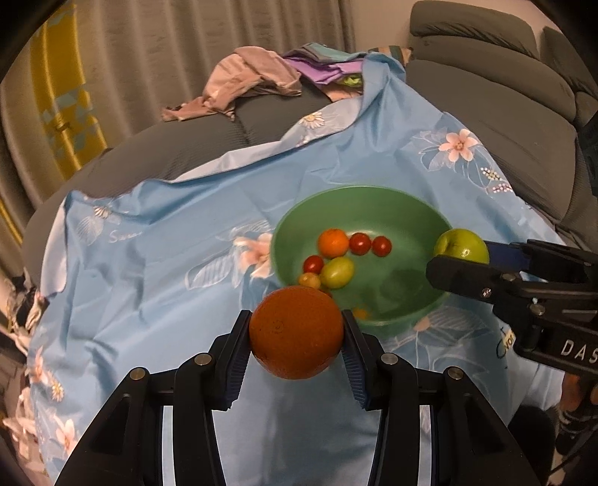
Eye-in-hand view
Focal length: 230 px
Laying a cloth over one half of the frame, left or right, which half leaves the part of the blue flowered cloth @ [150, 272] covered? left
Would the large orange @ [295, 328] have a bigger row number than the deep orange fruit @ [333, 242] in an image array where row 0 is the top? yes
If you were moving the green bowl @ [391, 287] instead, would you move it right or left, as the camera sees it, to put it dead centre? left
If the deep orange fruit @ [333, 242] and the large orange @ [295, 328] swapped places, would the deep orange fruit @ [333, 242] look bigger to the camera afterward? yes
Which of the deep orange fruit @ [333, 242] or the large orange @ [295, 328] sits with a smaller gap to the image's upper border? the deep orange fruit
